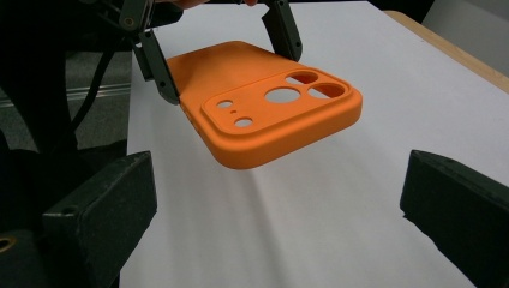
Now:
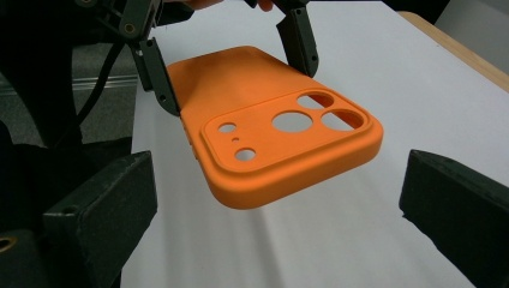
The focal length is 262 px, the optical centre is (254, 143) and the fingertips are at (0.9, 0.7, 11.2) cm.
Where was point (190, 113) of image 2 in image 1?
[189, 96]
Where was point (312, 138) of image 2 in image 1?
[302, 106]
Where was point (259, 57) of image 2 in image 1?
[247, 48]
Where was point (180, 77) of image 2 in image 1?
[177, 68]
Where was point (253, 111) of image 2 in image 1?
[247, 89]
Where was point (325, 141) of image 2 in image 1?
[314, 106]
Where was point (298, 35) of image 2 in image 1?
[282, 24]
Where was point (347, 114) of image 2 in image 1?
[330, 87]
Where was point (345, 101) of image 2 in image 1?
[328, 76]
